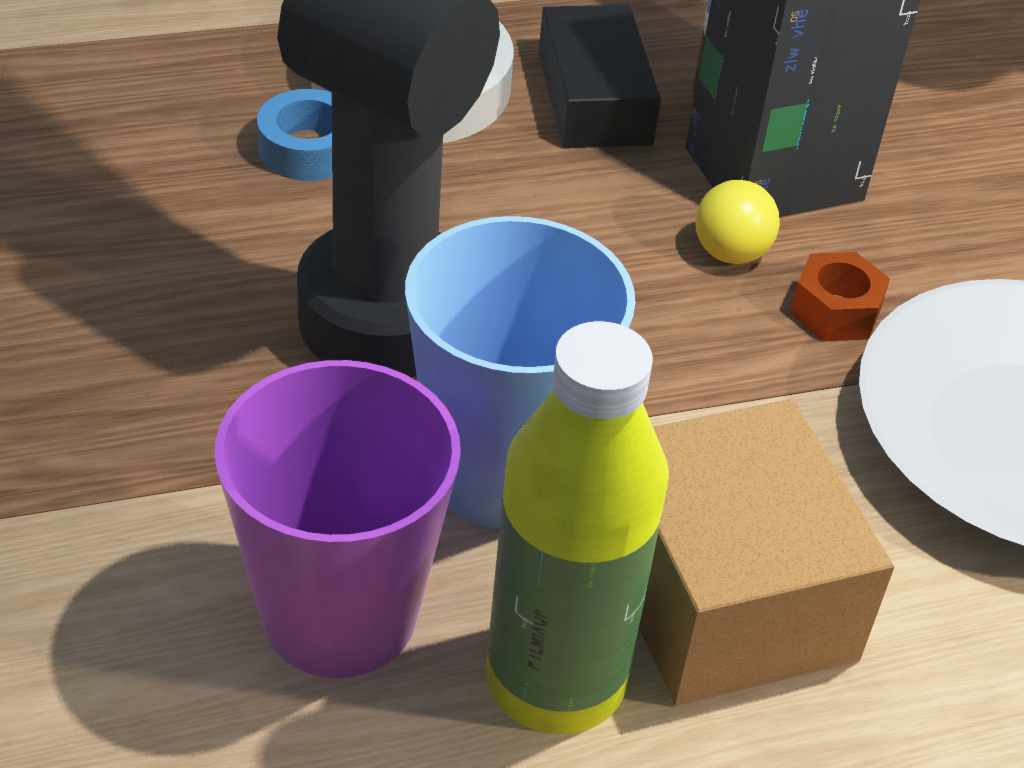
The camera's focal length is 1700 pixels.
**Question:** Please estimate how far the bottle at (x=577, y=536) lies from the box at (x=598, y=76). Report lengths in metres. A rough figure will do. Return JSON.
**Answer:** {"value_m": 0.38}

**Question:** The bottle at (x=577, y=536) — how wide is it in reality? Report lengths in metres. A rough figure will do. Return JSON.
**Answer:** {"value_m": 0.05}

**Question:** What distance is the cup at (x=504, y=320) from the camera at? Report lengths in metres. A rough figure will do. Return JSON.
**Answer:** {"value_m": 0.70}

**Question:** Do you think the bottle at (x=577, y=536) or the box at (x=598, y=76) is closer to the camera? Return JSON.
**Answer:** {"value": "bottle"}

